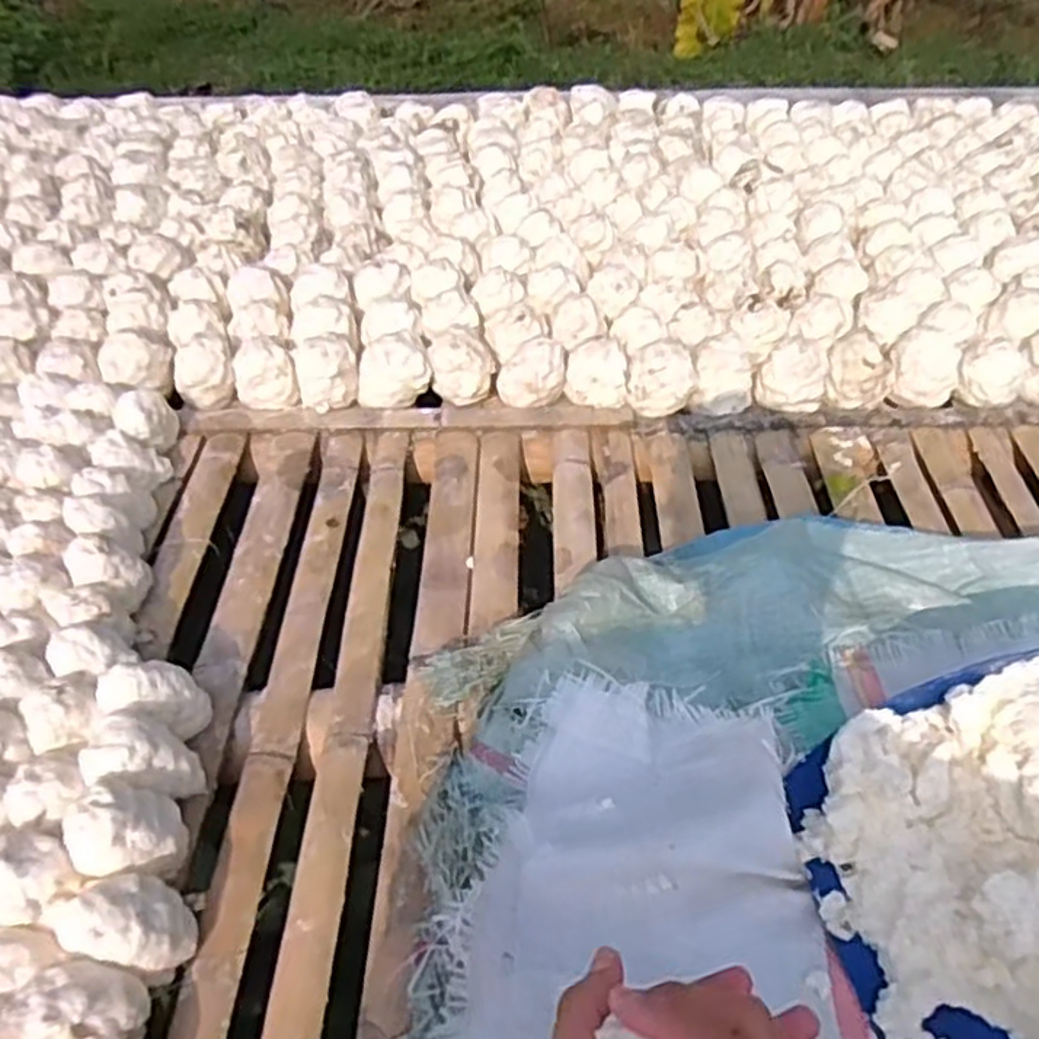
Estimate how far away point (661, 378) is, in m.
1.13
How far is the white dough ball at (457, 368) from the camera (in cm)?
118.7
